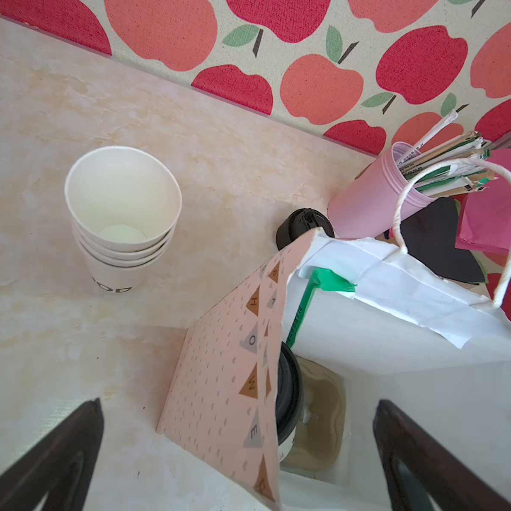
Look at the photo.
(1) What distance along the pointing axis separates the jaws from the gift bag near 423,345?
Solution: 12.2 cm
(2) how much further forward from the gripper tips to the white cup near 122,192
Solution: 21.3 cm
(3) How far up or down in the gripper frame must the TCP shift to be aligned with the white cup near 122,192?
Solution: Up 0.8 cm
